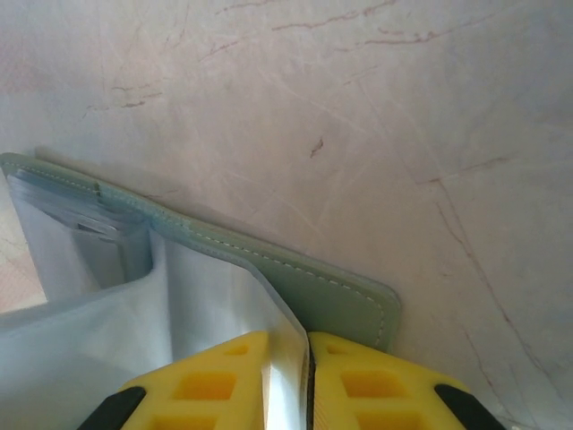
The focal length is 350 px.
Is point <293, 21> less than 3 centimeters out from the lens?
(A) No
(B) Yes
A
How far does point <87, 381> lie from the point of view of this shot?
(A) 7.3 centimeters
(B) 10.4 centimeters
B
Is point <418, 238> or is point <207, 329> the farther one from the camera?
(A) point <207, 329>
(B) point <418, 238>
A
At what distance from the camera does point <326, 149> appear?
(A) 18.6 centimeters
(B) 11.5 centimeters
(C) 7.2 centimeters
C
